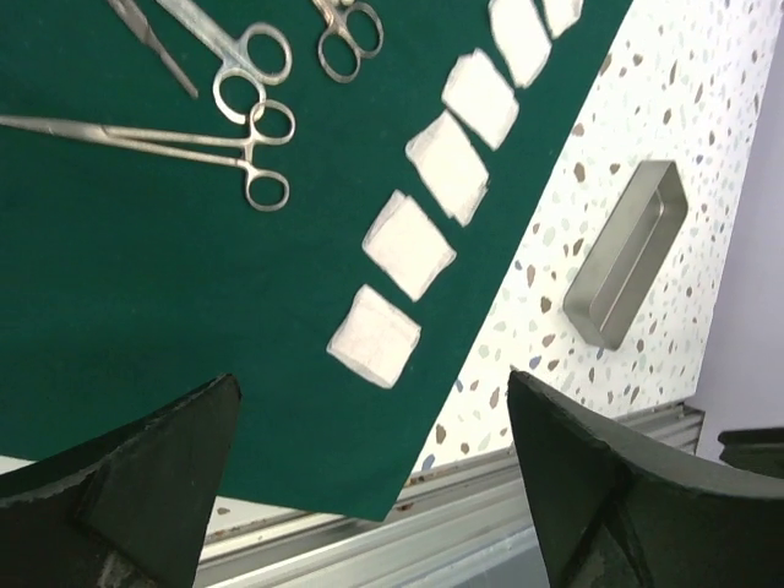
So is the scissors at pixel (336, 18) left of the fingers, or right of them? To bring the tool in line with the scissors at pixel (336, 18), nudge it left.
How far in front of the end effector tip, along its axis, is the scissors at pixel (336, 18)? Along the gripper's pointing direction, the scissors at pixel (336, 18) lies ahead of the fingertips by 217 mm.
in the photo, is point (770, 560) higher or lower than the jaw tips In the photo, point (770, 560) appears lower than the jaw tips.
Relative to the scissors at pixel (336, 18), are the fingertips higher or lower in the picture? In the picture, the fingertips appear lower than the scissors at pixel (336, 18).
